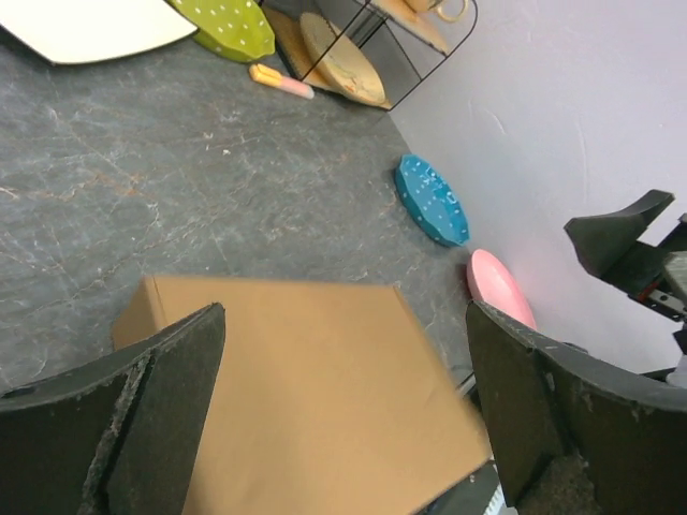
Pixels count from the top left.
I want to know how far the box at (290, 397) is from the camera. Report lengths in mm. 263 mm.
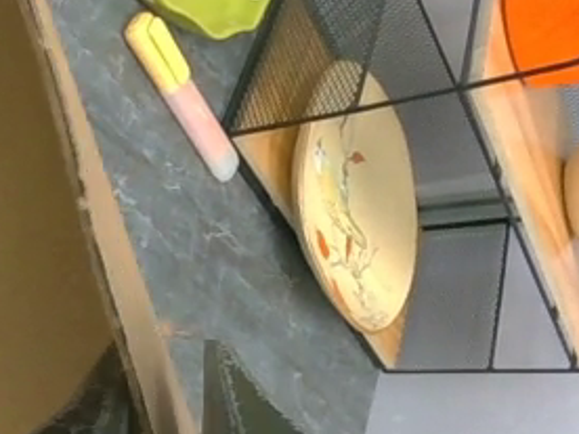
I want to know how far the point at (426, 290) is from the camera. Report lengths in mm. 762 mm.
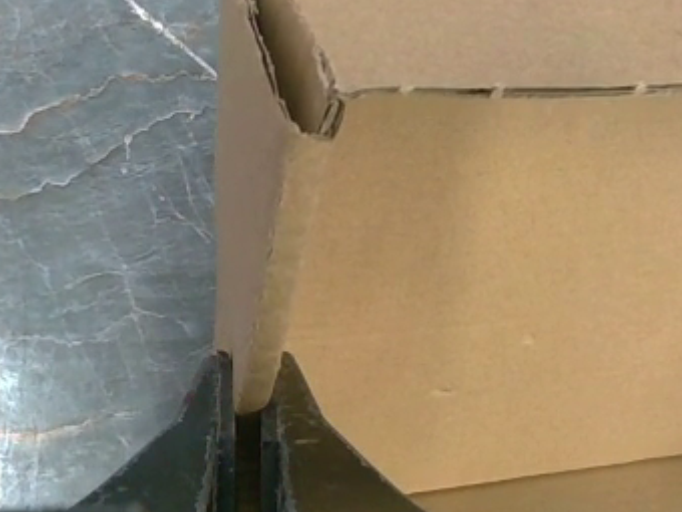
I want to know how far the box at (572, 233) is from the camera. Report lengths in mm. 195 mm.
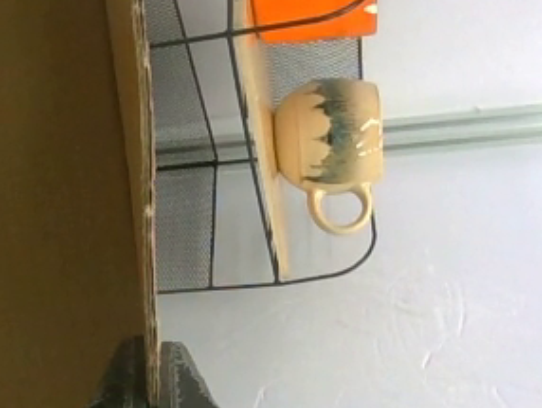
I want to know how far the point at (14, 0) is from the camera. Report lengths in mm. 145 mm.
